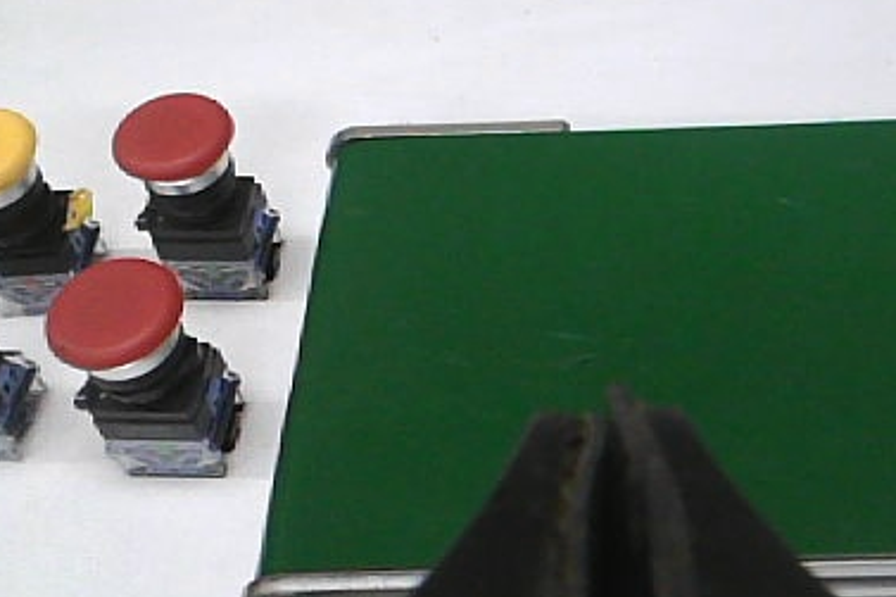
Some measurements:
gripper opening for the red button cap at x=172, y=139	3.7 cm.
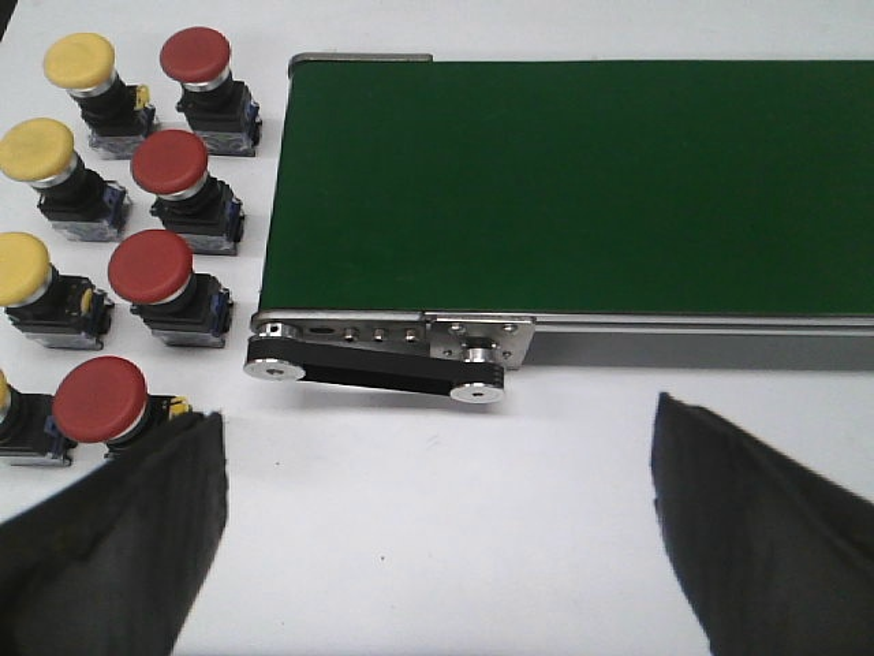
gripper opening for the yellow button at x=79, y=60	3.7 cm.
